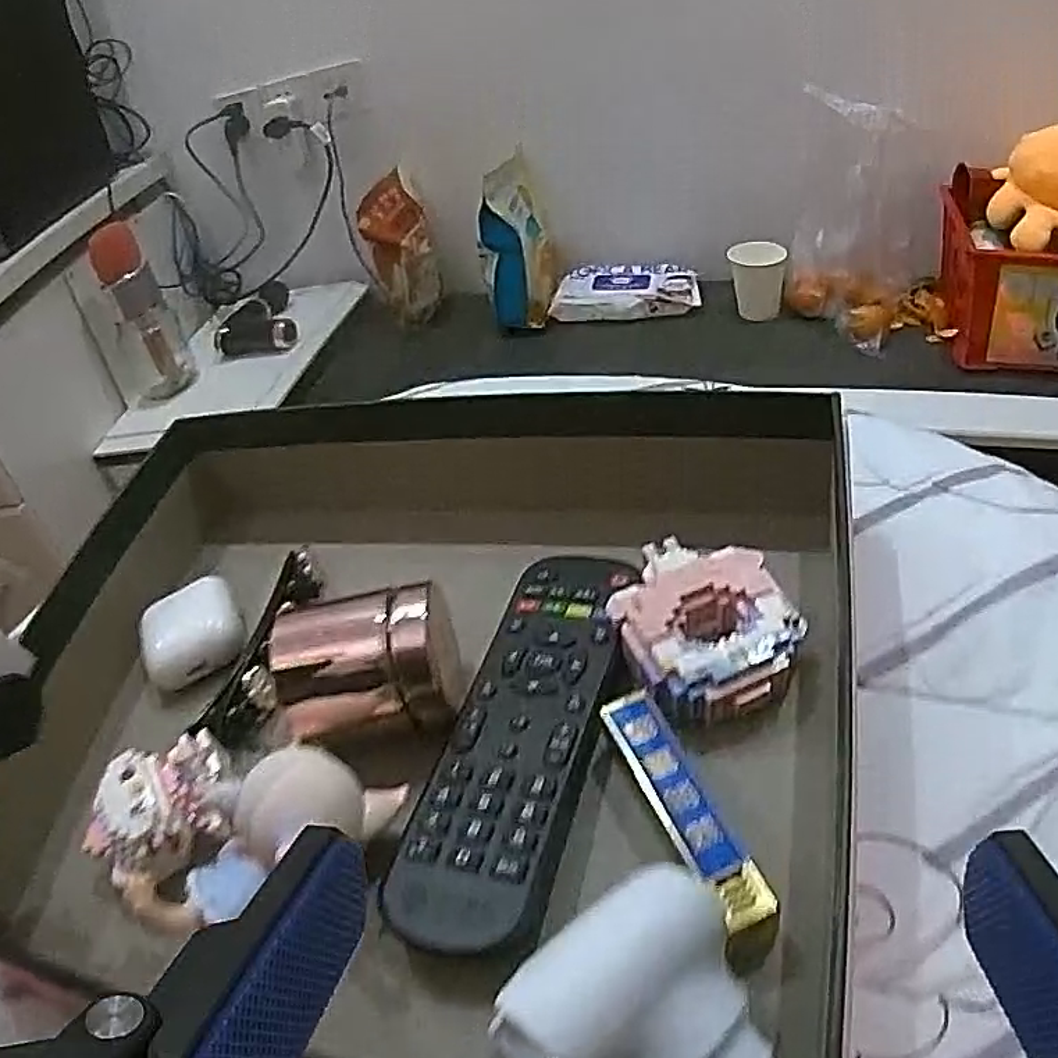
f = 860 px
In this photo, which edge of the doll figurine faces toward the long black remote control: left or right? right
From the camera's view, would pushing the doll figurine on its right side make it slide toward the long black remote control? no
